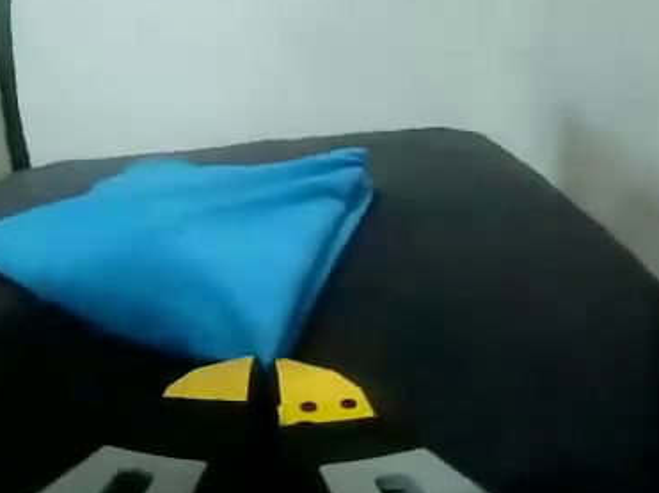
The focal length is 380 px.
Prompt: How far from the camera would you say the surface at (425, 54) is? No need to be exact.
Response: roughly 24 inches

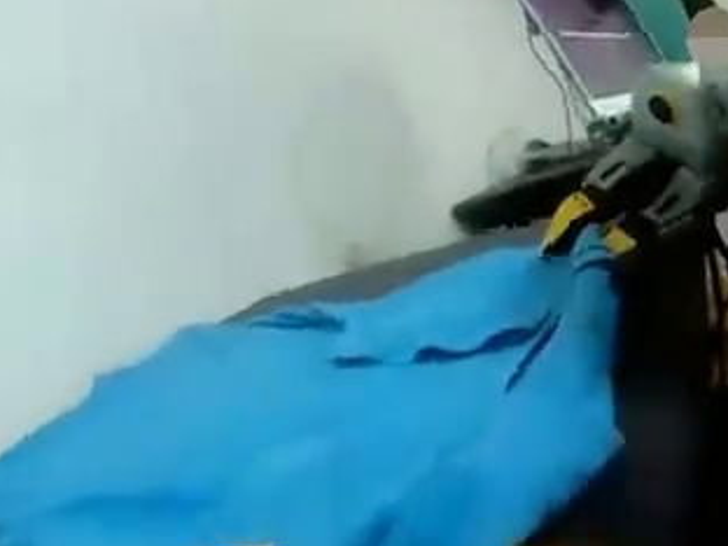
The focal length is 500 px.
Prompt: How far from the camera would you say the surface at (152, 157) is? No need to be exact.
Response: roughly 30 inches

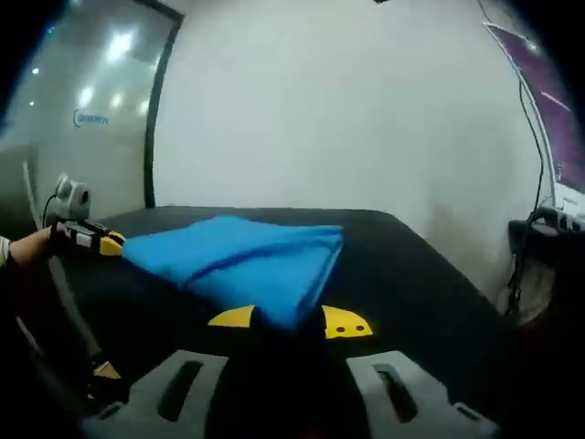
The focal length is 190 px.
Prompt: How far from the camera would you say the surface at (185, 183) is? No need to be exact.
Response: roughly 35 inches

